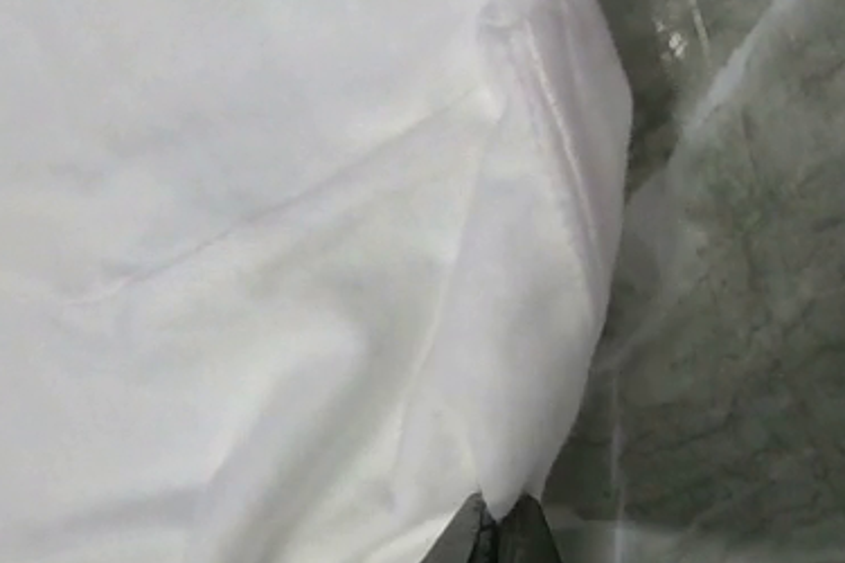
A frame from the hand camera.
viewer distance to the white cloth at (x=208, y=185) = 0.152 m
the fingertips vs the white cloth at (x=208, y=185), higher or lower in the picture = Lower
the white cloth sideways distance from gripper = Left 0.051 m
